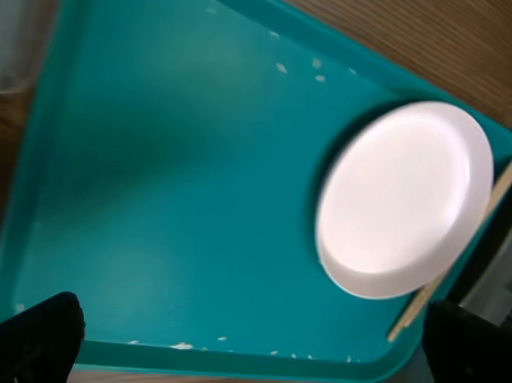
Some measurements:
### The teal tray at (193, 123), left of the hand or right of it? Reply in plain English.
For the teal tray at (193, 123), it's left.

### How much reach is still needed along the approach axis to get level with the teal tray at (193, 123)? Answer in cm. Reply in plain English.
The teal tray at (193, 123): 17.5 cm.

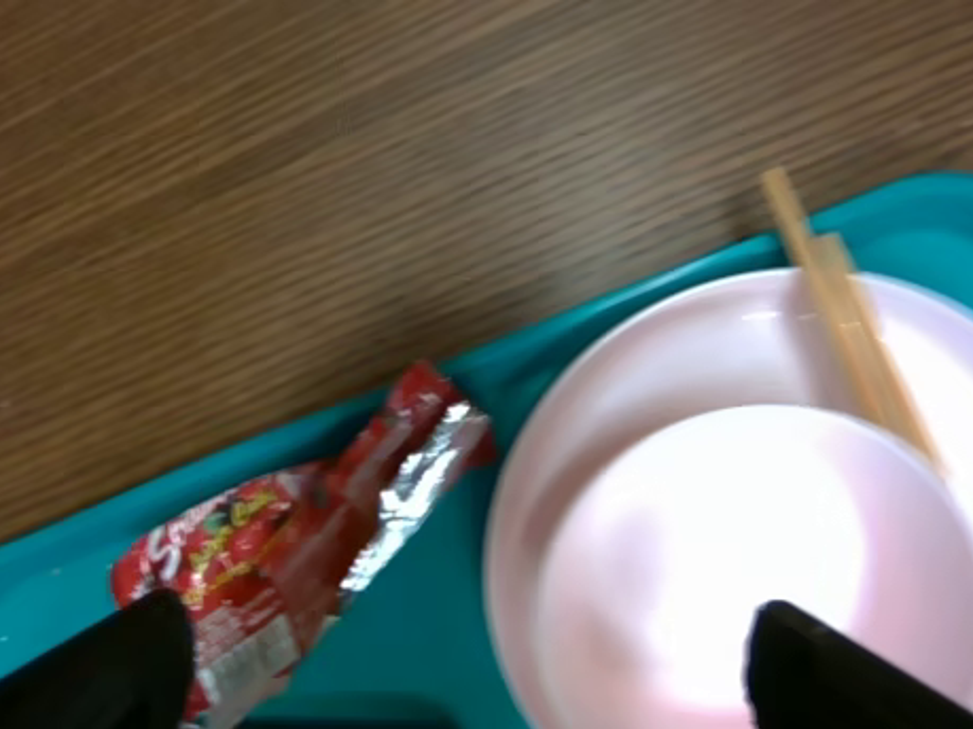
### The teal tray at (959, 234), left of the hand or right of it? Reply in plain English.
For the teal tray at (959, 234), it's right.

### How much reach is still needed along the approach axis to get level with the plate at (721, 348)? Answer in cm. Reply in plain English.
The plate at (721, 348): 12.5 cm.

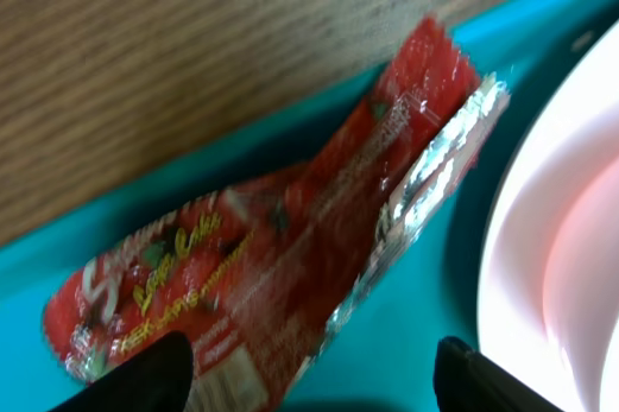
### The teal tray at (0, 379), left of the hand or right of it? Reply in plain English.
For the teal tray at (0, 379), it's left.

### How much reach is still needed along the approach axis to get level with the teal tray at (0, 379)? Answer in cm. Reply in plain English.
The teal tray at (0, 379): 3.0 cm.

